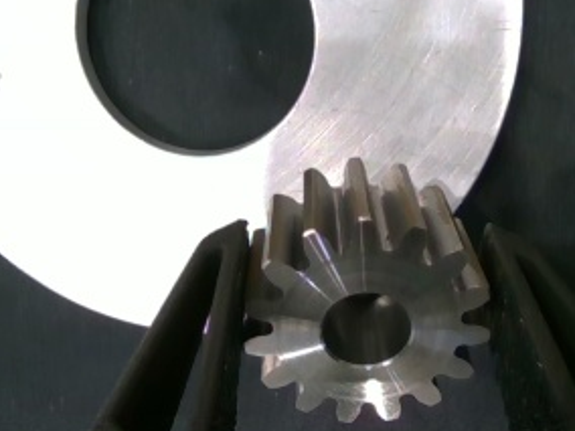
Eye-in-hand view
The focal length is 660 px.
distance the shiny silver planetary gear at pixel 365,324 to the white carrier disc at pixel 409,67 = 5.7cm
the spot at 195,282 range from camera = 10.3cm
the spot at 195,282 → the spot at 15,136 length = 6.8cm
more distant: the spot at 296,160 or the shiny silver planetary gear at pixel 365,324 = The spot at 296,160
